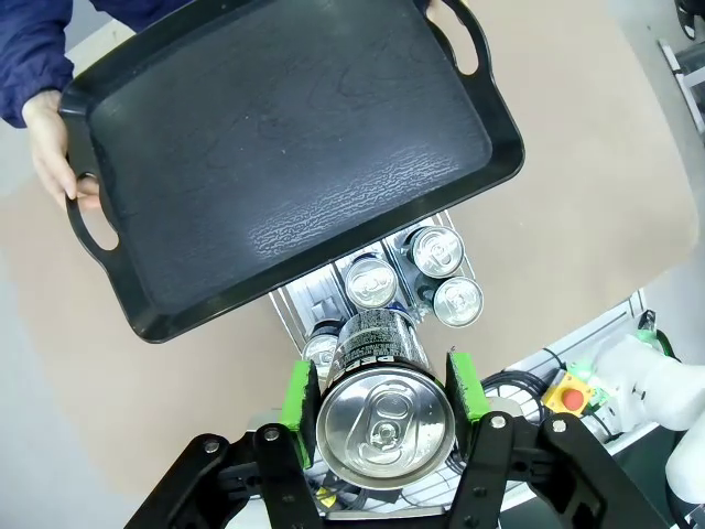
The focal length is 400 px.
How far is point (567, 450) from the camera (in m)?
0.09
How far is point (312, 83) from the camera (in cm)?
32.9
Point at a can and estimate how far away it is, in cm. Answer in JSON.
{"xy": [370, 280], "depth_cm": 38.6}
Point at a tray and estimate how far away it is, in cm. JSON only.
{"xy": [258, 138], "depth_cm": 33.4}
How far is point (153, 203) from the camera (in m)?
0.34
